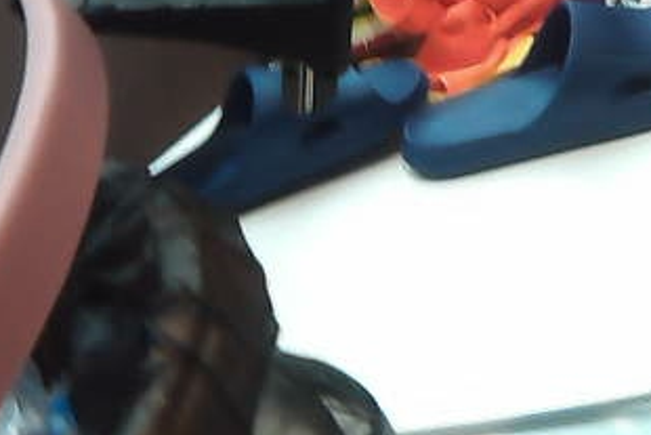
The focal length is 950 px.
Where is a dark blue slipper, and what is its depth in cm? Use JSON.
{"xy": [607, 72], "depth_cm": 69.9}
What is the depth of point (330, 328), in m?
0.626
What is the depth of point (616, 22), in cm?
71.3
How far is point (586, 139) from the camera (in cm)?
71.2
